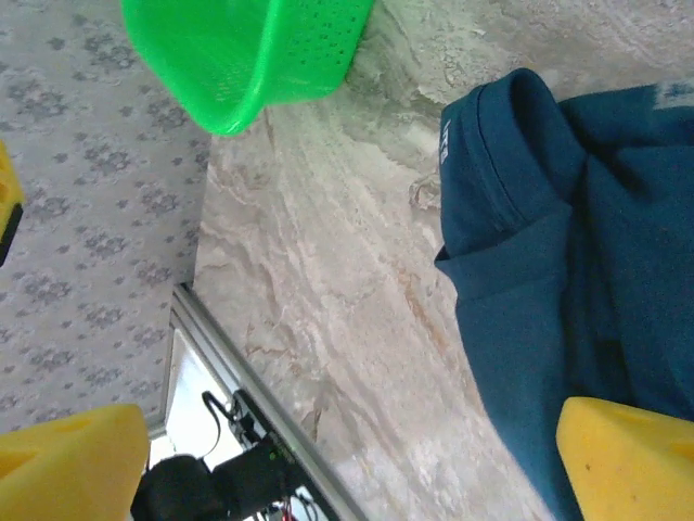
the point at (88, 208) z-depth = 0.503 m
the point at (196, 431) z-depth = 0.656 m
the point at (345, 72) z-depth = 0.319 m
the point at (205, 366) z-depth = 0.587 m
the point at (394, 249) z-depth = 0.313 m
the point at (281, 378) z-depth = 0.451 m
